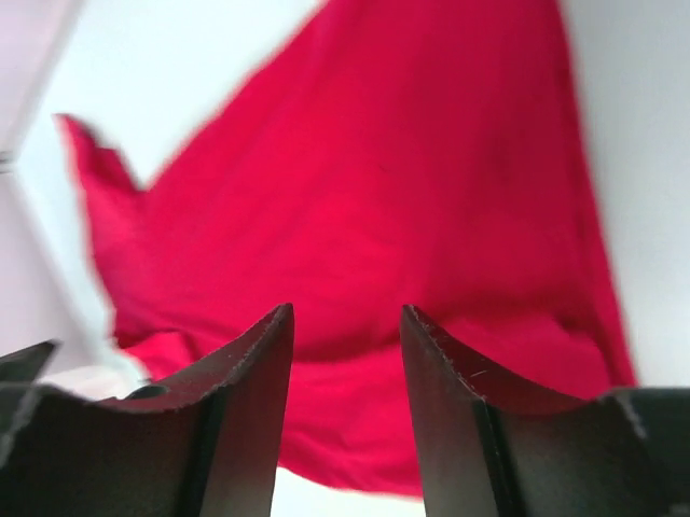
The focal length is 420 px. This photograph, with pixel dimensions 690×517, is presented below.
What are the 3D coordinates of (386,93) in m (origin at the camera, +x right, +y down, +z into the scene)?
(0.018, -0.082, 0.204)

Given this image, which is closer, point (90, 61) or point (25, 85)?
point (90, 61)

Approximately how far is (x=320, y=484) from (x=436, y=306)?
205 millimetres

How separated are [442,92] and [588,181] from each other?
0.072 meters

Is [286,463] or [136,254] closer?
[286,463]

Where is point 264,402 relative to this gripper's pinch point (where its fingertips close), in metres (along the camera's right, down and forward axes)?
(-0.019, 0.017, -0.050)

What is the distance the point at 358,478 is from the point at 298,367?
93 mm

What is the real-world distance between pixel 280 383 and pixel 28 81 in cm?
57.5

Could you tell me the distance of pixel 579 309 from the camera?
0.181m

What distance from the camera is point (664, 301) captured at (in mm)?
162

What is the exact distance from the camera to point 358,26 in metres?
0.199

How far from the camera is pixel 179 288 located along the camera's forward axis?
1.362ft

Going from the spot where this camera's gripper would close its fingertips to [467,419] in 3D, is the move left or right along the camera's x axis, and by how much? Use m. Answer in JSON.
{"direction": "right", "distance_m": 0.020}

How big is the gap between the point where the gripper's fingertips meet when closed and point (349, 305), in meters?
0.122

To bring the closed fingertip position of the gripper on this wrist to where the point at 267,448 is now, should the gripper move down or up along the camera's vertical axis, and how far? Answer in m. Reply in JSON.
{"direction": "down", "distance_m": 0.029}

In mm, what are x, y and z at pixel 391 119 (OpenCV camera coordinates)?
(21, -70, 207)

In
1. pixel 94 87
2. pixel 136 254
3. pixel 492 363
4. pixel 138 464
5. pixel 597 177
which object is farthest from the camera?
pixel 136 254

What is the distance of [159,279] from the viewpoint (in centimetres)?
43.9

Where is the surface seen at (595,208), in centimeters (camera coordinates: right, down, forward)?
(9.8, -2.1, 16.6)

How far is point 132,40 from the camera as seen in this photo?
33.2 cm

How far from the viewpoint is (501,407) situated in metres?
0.057

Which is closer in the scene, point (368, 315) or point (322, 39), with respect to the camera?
point (322, 39)

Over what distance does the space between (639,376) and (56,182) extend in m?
0.656

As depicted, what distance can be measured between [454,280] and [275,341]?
0.128 m

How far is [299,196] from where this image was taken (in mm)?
266

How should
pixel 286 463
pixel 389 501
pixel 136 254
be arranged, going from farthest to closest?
pixel 136 254 > pixel 286 463 > pixel 389 501

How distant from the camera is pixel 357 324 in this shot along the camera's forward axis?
0.890ft
